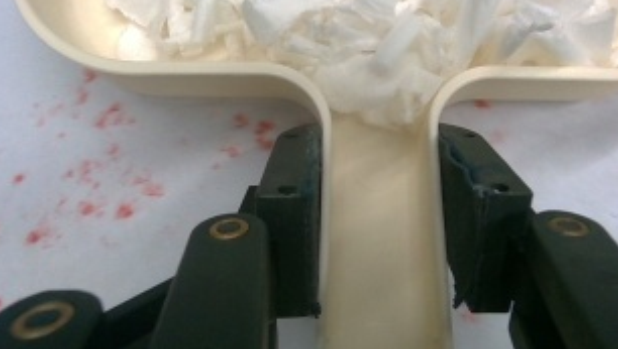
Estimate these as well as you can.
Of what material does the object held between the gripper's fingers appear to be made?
Rigid plastic
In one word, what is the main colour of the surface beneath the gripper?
White
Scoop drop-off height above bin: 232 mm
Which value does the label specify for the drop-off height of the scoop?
232 mm
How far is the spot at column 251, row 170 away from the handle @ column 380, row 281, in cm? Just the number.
4.8
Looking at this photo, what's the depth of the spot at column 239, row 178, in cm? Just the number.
12.3
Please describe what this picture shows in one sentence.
A black two-fingered gripper holds the handle of a cream-coloured pan containing crumpled white scraps, above a pale surface with scattered red marks.
